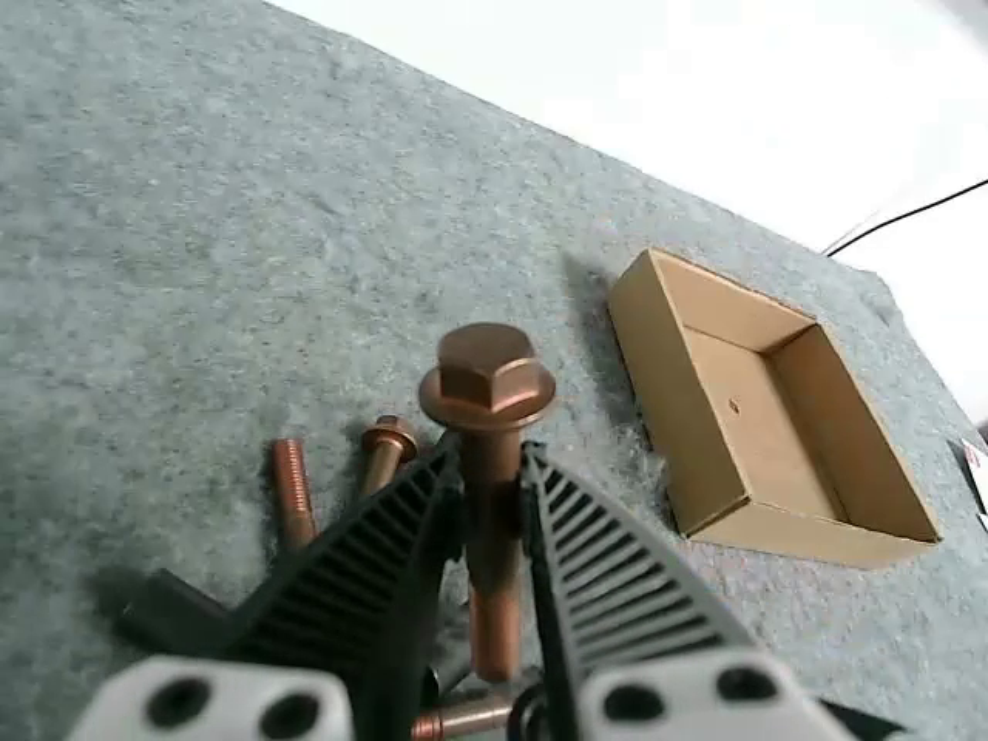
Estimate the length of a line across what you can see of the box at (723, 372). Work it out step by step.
Physical span: about 18.2 cm
Opposite edges: (654, 249), (829, 561)
Span in pixels = sqrt((829 - 654)^2 + (561 - 249)^2) = 358 px
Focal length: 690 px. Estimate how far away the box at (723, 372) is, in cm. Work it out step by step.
Depth = focal length * physical span / span in pixels = 690 * 18.2 / 358 = 35.1 cm
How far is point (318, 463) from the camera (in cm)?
22.8
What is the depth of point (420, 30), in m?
0.45
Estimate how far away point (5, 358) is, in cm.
19.6
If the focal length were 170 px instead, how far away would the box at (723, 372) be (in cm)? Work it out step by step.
Depth = focal length * physical span / span in pixels = 170 * 18.2 / 358 = 8.6 cm
